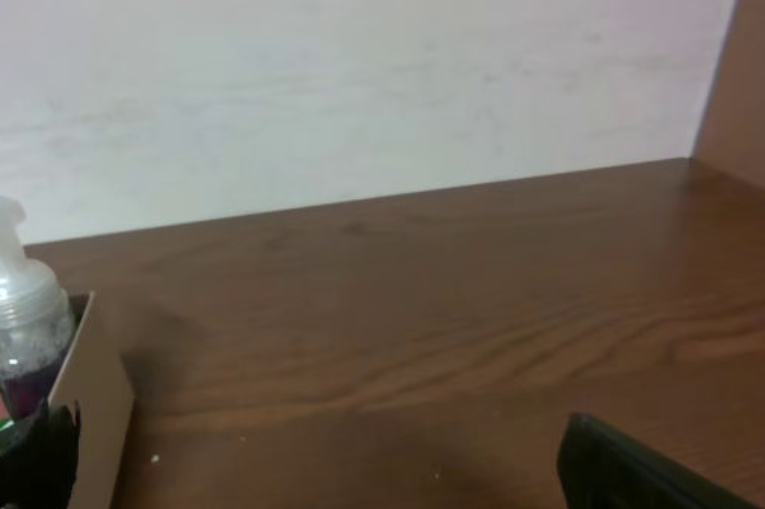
To be in line with the bottle seen at (15, 295), the fingertips should slide 6 in to the left.
Projected onto the approach axis, the distance from the fingertips to the bottle seen at (15, 295) comes to 6 in.
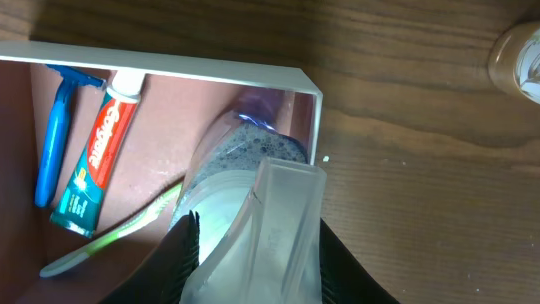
To be in line with the bottle seen at (531, 59), the fingertips should slide 6 in to the right.
Projected onto the approach axis, the distance from the fingertips to the bottle seen at (531, 59) comes to 4 in.
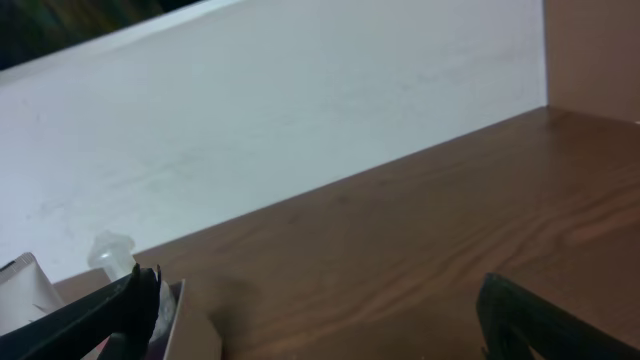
To be in line with the bottle, the fingertips should slide 6 in to the left.
Projected onto the approach axis, the distance from the fingertips to the bottle comes to 5 in.
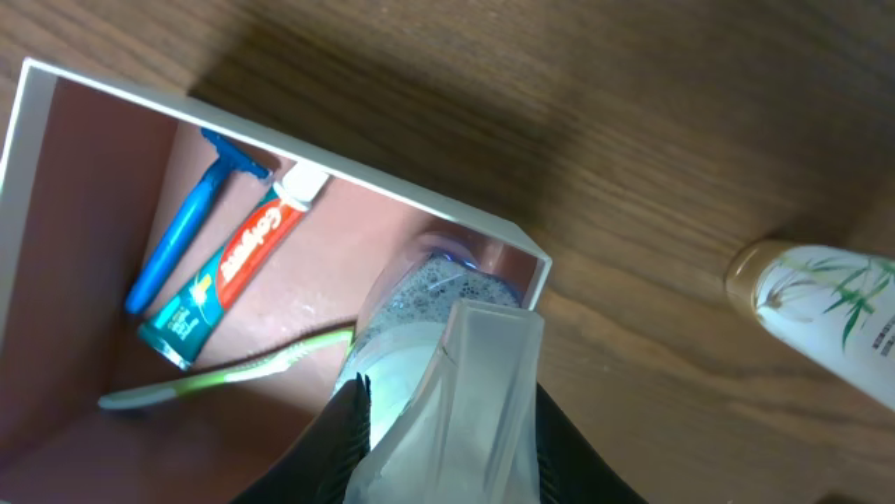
To be in line with the bottle seen at (813, 289), the fingertips should slide 6 in to the right.
Projected onto the approach axis, the distance from the fingertips to the bottle seen at (813, 289) comes to 4 in.
